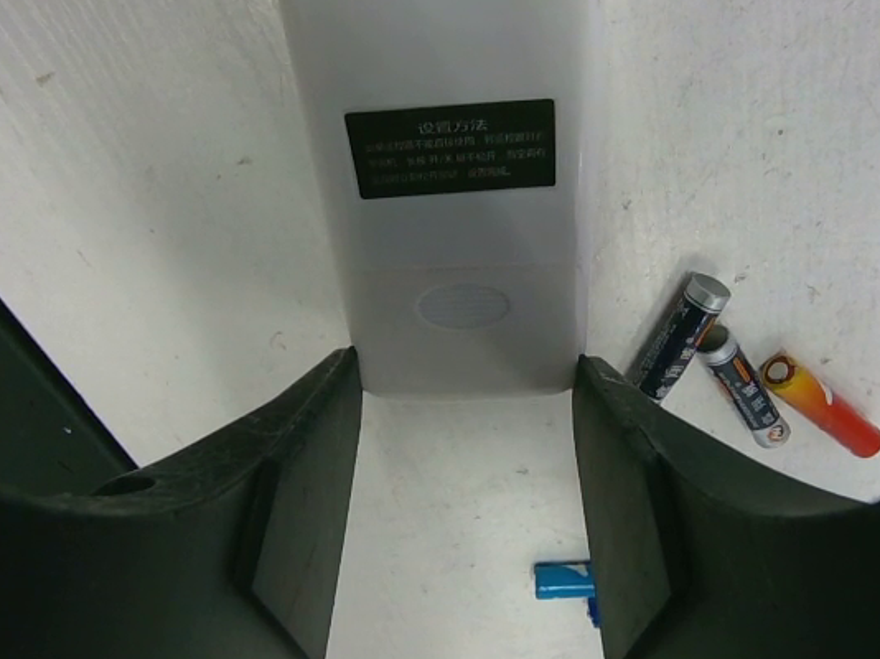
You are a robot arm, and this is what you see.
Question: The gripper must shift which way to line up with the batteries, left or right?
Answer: right

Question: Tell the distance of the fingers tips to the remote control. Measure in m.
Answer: about 0.065 m

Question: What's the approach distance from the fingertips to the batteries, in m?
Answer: about 0.009 m

